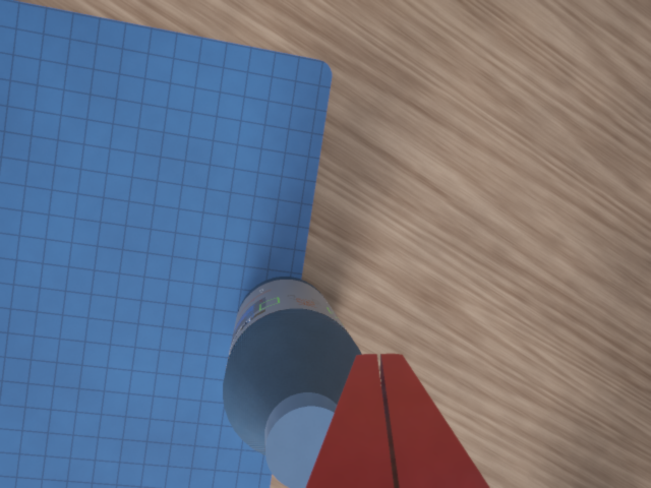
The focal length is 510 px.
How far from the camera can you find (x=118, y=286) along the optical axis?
0.345 metres

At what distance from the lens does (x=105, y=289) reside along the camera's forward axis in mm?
344

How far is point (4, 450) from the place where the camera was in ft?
1.128

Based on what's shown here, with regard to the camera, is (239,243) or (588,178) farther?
(588,178)

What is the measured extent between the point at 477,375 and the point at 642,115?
0.753 feet

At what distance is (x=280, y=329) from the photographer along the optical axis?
223 mm

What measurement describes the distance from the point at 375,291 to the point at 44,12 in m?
0.283

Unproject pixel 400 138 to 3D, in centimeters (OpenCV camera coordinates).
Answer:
(5.3, -7.4, 36.2)

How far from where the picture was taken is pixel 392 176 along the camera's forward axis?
0.363 m

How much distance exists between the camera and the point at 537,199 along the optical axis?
1.241ft

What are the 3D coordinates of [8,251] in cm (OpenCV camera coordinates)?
(-20.6, 0.5, 33.5)

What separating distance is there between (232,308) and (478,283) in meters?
0.179

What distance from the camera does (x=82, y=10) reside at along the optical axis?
1.083ft

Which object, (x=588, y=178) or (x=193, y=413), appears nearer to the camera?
(x=193, y=413)

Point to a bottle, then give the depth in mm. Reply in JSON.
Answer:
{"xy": [288, 372], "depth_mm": 203}

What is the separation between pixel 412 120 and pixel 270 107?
0.327ft

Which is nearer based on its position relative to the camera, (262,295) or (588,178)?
(262,295)

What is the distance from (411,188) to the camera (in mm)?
366
